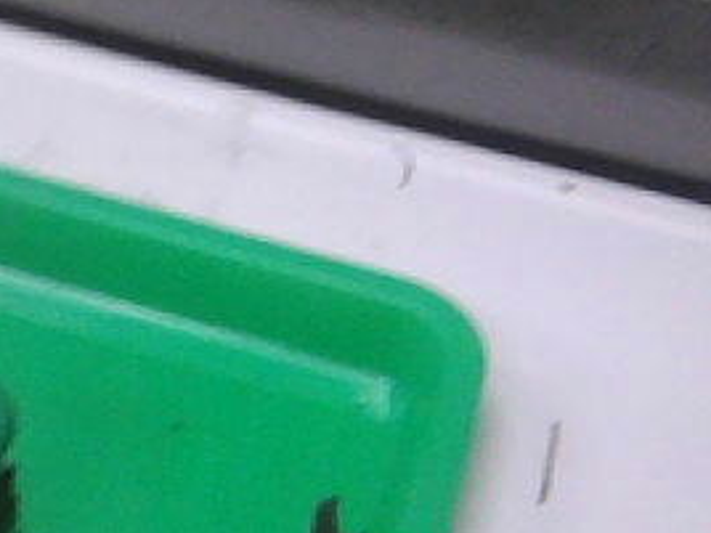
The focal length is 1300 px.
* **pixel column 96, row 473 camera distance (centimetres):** 40.6
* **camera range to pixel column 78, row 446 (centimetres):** 41.3
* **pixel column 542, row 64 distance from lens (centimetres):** 54.7
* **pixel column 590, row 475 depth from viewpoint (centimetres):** 44.2
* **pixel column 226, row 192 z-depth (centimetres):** 52.4
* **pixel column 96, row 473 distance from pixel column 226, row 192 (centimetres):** 15.4
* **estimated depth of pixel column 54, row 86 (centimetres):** 56.0
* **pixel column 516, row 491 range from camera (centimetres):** 43.1
